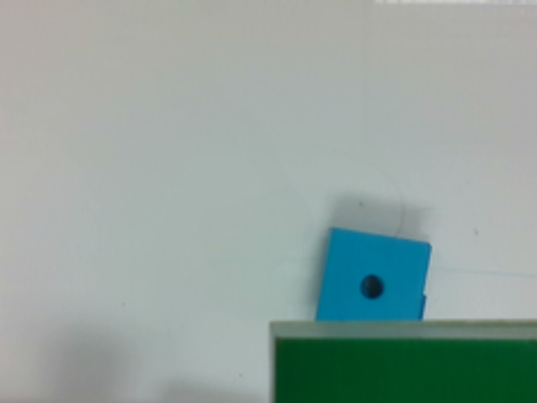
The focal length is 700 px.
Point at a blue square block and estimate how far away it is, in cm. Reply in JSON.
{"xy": [374, 278], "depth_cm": 47.4}
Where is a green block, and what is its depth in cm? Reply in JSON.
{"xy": [506, 401], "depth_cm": 10.6}
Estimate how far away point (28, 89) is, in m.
0.48
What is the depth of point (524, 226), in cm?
49.5
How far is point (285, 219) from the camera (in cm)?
48.8
